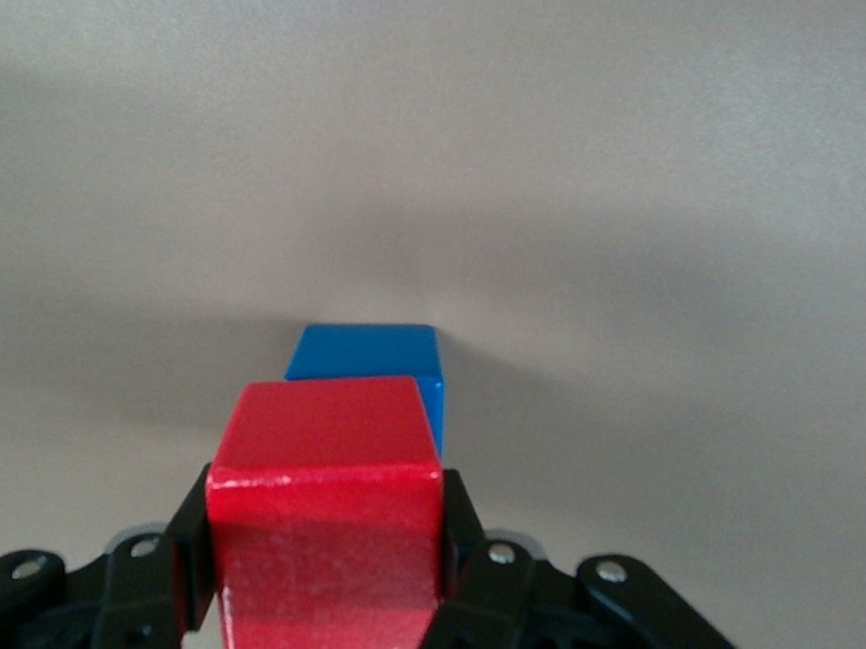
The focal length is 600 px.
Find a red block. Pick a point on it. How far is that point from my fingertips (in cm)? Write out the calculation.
Where the fingertips would meet: at (338, 499), depth ≈ 16.4 cm
Red block: at (323, 483), depth ≈ 12.6 cm
Ahead = object depth - fingertip depth = 12.6 - 16.4 = -3.8 cm
Right of the fingertips ≈ -0.1 cm
Down from the fingertips ≈ -1.7 cm
Straight-line distance = √(ahead² + right² + down²) = √((-3.8)² + (-0.1)² + (-1.7)²) = 4.2 cm
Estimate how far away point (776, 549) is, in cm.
24.7
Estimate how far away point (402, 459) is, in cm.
13.0
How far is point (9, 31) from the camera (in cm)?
19.9
